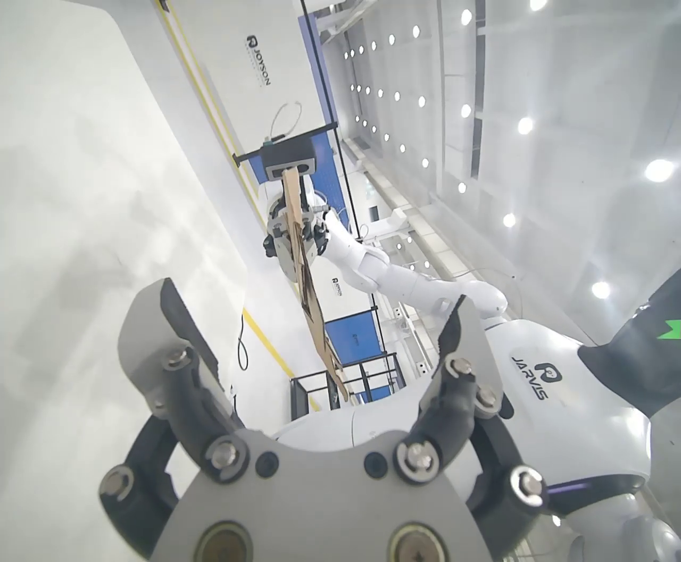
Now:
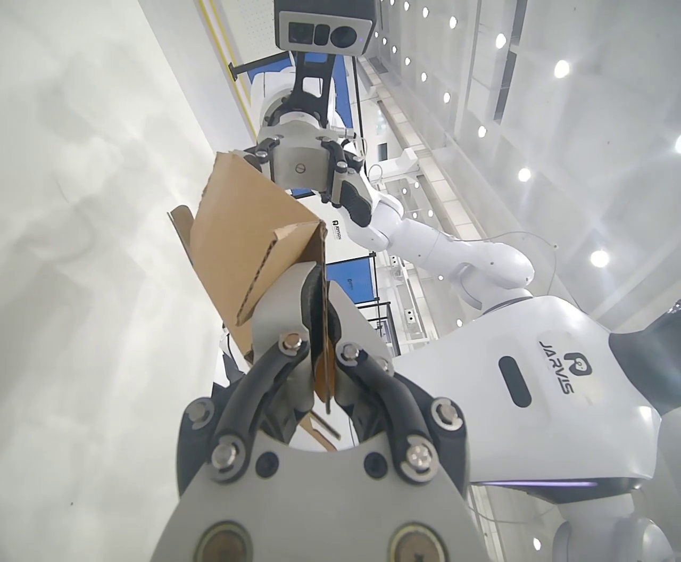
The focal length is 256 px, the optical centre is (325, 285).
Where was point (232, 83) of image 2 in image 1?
[236, 169]
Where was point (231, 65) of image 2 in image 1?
[234, 155]
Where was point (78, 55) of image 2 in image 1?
[129, 165]
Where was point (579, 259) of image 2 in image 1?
[581, 293]
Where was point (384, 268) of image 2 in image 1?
[389, 321]
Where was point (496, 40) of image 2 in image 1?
[461, 111]
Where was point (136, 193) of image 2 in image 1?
[169, 261]
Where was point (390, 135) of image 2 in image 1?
[379, 199]
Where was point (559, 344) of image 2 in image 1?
[529, 357]
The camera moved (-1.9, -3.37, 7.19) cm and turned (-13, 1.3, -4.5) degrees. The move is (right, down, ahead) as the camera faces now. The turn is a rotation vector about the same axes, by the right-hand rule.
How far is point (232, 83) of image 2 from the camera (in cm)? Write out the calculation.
In image 1: (236, 169)
Lens distortion: too large to triangulate
Depth ≈ 242.9 cm
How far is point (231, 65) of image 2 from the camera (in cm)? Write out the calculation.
In image 1: (234, 155)
Lens distortion: too large to triangulate
Depth ≈ 232.7 cm
